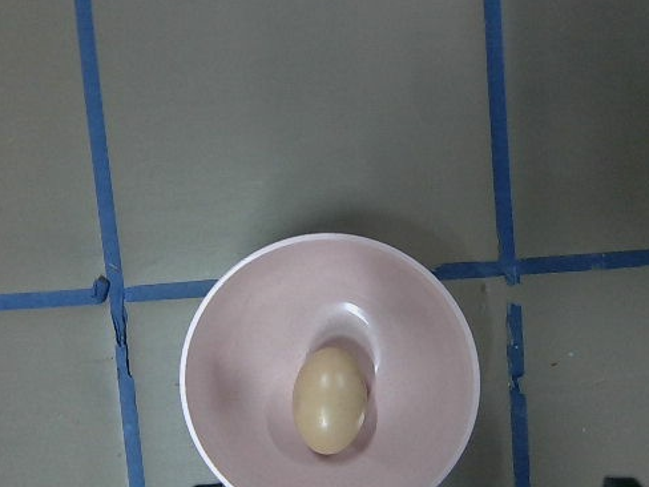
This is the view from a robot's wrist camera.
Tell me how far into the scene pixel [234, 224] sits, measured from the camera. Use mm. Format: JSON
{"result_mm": 374}
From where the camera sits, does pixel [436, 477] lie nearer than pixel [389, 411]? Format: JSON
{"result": true}
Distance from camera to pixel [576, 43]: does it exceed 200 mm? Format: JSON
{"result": true}
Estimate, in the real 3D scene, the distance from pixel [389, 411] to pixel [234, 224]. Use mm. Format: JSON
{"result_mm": 146}
